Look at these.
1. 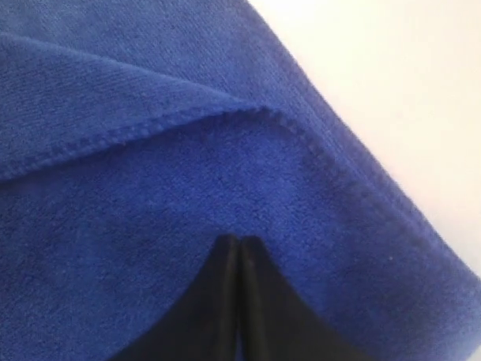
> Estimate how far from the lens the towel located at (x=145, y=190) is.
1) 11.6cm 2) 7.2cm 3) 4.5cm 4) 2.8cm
1
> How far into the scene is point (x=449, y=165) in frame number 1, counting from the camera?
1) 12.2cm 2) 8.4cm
1
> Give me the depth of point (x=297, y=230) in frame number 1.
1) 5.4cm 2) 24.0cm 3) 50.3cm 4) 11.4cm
4
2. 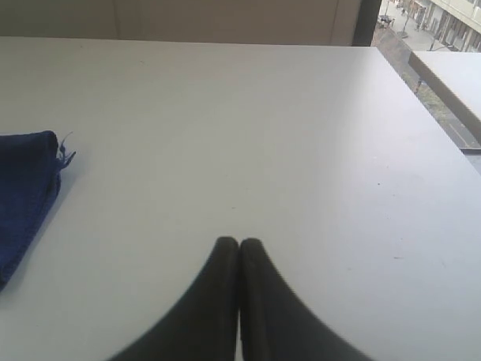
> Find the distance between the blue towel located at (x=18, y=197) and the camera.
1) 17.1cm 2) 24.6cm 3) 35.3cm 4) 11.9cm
3
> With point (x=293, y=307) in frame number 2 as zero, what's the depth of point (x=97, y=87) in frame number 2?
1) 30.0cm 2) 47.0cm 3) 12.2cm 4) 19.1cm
2
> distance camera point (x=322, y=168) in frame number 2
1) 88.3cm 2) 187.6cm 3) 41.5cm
3
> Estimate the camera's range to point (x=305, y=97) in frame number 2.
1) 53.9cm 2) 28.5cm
1
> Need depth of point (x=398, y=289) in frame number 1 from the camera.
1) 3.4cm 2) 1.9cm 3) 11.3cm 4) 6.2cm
3
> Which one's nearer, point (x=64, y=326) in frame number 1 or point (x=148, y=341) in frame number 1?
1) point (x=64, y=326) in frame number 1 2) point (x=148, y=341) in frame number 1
2
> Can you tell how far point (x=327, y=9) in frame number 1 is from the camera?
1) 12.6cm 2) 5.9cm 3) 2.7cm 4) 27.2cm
1
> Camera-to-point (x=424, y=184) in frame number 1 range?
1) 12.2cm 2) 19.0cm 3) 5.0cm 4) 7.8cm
1
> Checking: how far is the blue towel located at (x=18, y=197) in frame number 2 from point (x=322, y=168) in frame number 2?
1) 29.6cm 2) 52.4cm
1
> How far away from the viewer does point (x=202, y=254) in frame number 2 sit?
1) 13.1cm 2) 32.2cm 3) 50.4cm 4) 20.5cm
2
